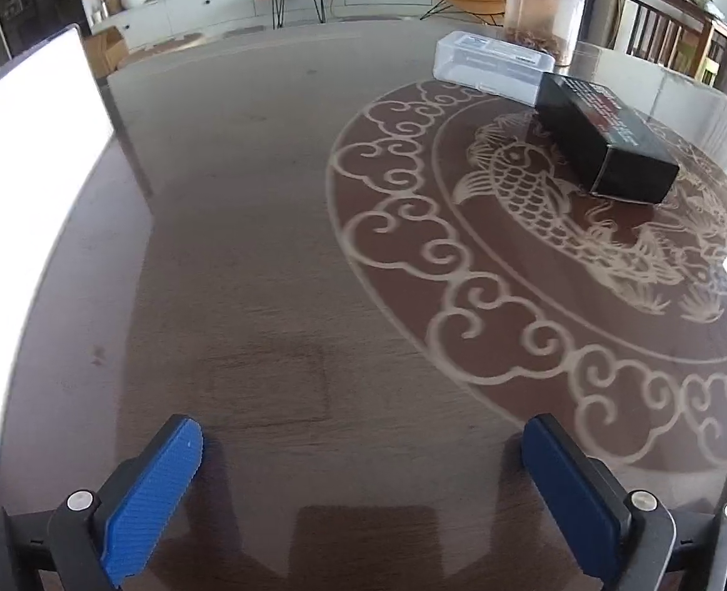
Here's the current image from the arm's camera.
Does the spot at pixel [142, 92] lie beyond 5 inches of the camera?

Yes

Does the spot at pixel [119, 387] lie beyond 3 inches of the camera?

Yes

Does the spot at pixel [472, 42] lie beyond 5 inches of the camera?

Yes

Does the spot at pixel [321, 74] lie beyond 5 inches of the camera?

Yes

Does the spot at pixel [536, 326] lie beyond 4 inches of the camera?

Yes

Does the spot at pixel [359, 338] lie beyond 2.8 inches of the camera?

Yes

